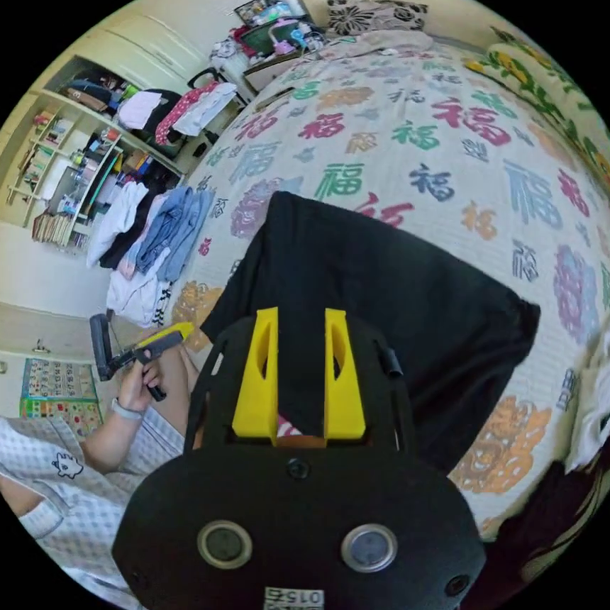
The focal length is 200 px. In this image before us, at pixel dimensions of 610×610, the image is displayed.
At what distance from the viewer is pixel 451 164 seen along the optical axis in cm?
26.0

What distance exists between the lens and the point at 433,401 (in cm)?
22.1

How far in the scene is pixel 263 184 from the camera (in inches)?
17.00

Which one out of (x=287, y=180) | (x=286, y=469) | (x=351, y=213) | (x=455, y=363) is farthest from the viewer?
(x=287, y=180)

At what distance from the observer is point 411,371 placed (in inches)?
9.51

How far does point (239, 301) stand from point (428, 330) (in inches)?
13.11

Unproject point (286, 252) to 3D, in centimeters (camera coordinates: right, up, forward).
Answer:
(-3.3, 9.5, 35.6)

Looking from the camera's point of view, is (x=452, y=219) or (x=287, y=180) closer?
(x=452, y=219)

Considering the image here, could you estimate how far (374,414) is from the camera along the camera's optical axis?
6.2cm

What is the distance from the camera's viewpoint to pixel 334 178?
35.4 centimetres

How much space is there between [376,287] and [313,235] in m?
0.145

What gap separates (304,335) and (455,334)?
0.226 metres

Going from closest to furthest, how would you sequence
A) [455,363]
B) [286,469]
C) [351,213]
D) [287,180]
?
1. [286,469]
2. [455,363]
3. [351,213]
4. [287,180]

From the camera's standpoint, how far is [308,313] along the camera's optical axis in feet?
1.053

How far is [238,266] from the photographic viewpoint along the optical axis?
1.318ft

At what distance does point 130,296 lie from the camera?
44.6 centimetres

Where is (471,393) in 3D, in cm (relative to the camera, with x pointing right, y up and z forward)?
(22.9, -11.7, 19.9)

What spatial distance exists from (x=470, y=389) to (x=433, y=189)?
1.045 ft

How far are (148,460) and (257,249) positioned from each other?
0.501 m

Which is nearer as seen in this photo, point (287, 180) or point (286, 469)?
point (286, 469)

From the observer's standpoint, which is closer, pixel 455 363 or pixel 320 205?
pixel 455 363

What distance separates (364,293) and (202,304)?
0.364 m

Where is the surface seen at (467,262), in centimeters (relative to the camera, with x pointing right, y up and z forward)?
(23.9, 6.6, 23.5)
